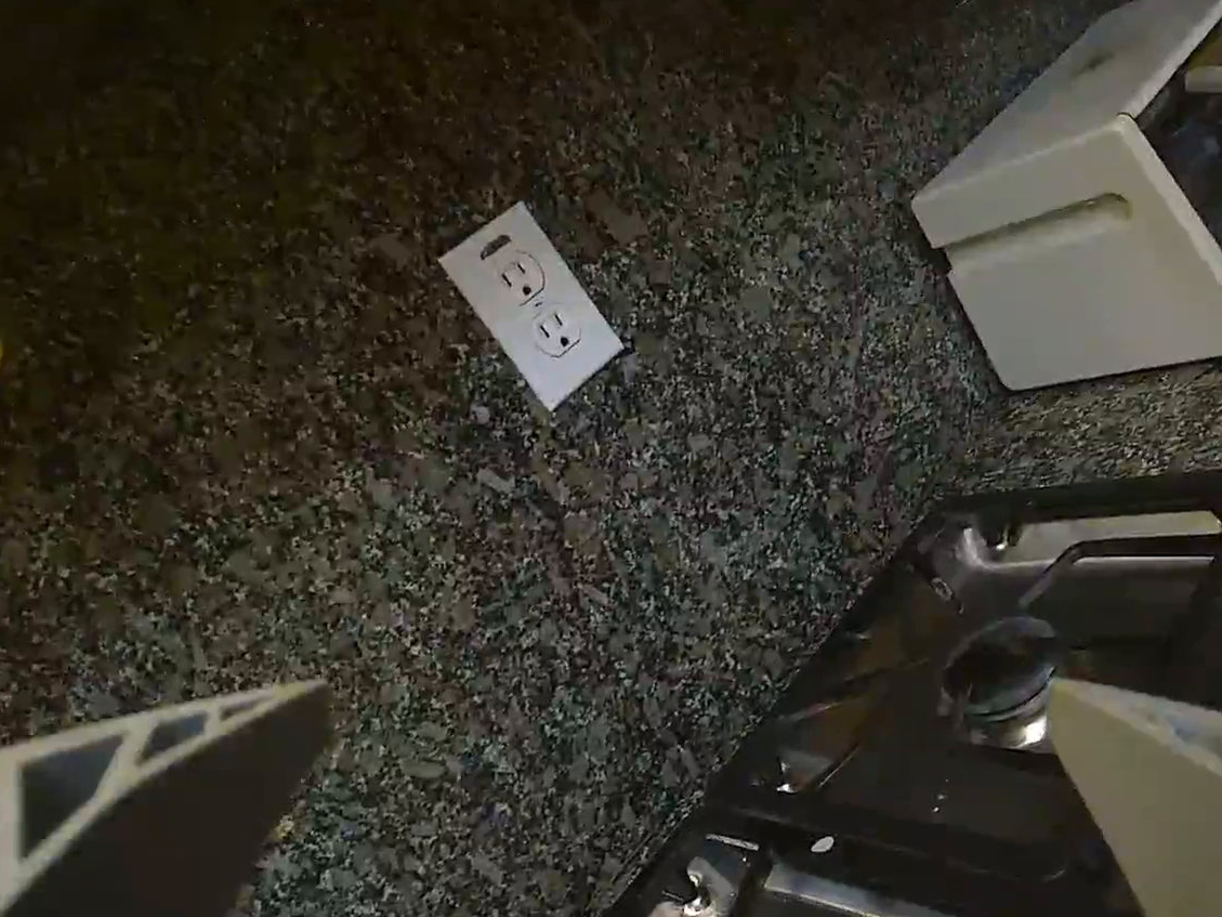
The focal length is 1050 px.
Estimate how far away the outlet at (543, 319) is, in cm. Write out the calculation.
Physical span ≈ 11.1 cm
Opposite edges: (479, 229), (585, 379)
Span in pixels = √((585 - 479)² + (379 - 229)²) = 184 px
Depth = focal length · physical span / span in pixels = 1050 · 11.1 / 184 = 63.3 cm
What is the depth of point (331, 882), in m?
0.54
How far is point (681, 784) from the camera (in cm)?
65.8
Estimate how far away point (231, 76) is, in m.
0.56
